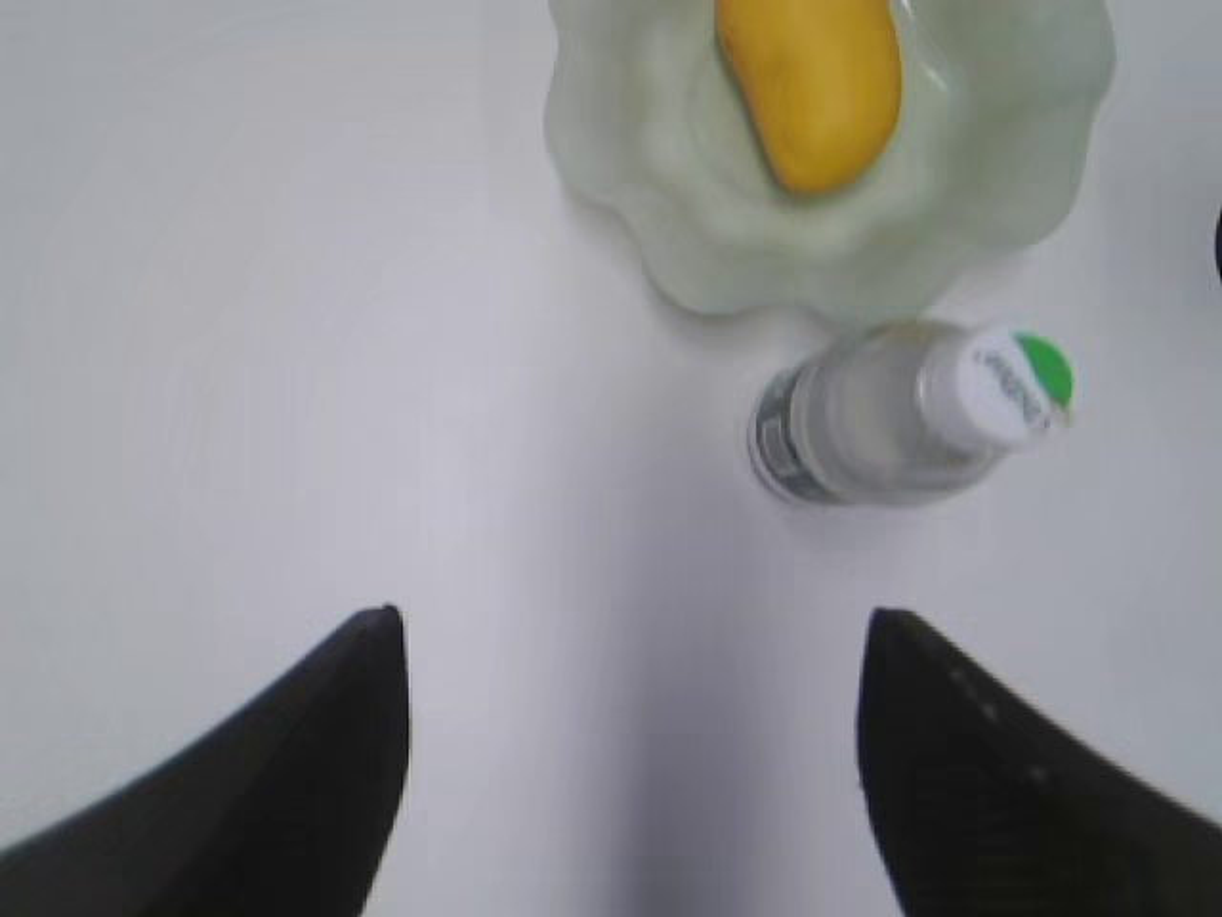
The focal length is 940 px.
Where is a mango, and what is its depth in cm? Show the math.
Location: (816, 65)
Endpoints: (745, 97), (902, 97)
Size in the image = 902 - 745 = 157 px
Real size ≈ 5.8 cm
Depth = focal length × real size / size in the image = 940 × 5.8 / 157 = 34.7 cm
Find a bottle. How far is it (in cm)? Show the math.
Location: (898, 419)
Endpoints: (911, 321), (911, 503)
Size in the image = 503 - 321 = 182 px
Real size ≈ 5.3 cm
Depth = focal length × real size / size in the image = 940 × 5.3 / 182 = 27.4 cm
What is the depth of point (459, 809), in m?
0.36
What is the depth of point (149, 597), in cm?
36.4
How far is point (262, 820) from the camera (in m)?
0.08
